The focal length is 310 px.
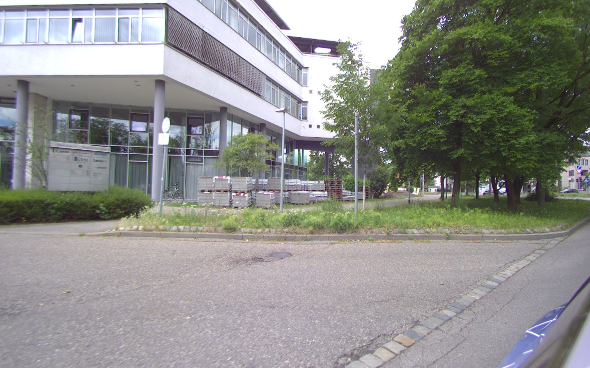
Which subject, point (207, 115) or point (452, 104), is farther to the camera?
point (207, 115)

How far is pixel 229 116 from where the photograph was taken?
23.2 metres

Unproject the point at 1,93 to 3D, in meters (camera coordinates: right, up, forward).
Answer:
(-18.19, 5.24, 19.15)

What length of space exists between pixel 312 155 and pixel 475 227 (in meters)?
38.8

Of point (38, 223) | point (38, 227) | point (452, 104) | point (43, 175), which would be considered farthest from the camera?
point (452, 104)

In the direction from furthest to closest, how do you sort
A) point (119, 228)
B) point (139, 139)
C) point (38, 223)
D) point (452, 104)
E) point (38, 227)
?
point (139, 139), point (452, 104), point (38, 223), point (38, 227), point (119, 228)

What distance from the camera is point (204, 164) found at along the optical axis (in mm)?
21934

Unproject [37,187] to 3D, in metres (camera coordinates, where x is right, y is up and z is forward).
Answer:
(-8.41, -0.24, 10.11)

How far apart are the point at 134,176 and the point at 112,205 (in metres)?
11.7

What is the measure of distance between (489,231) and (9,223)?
13.6 m

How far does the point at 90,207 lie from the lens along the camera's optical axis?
33.1 feet

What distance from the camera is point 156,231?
290 inches

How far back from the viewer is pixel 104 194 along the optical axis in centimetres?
1064

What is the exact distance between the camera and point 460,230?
7.96 m

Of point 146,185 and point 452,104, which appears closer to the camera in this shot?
point 452,104

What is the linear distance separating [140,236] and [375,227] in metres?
5.78

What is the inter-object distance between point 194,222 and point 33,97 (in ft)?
60.3

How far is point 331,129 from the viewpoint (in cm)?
1256

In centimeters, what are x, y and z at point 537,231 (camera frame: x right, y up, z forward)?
(687, -136, 851)

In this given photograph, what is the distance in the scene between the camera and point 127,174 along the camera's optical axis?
68.6ft

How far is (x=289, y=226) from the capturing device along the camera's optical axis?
745 cm

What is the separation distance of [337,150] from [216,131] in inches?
489

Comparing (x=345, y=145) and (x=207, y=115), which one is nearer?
(x=345, y=145)
